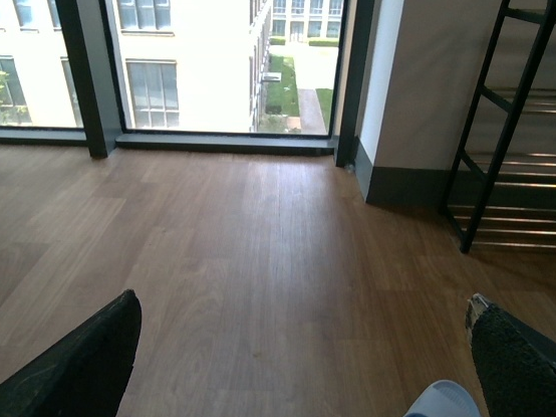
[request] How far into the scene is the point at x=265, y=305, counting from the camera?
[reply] 775 millimetres.
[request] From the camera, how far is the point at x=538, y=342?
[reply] 79 millimetres.
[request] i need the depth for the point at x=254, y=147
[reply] 1468 millimetres.
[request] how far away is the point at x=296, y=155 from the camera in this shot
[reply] 1463 millimetres.
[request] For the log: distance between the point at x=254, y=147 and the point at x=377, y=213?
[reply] 564 millimetres.
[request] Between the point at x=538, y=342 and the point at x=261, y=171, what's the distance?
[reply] 1270 millimetres.
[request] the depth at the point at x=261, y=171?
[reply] 1335 millimetres.
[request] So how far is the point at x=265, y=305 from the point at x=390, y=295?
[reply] 255 millimetres.
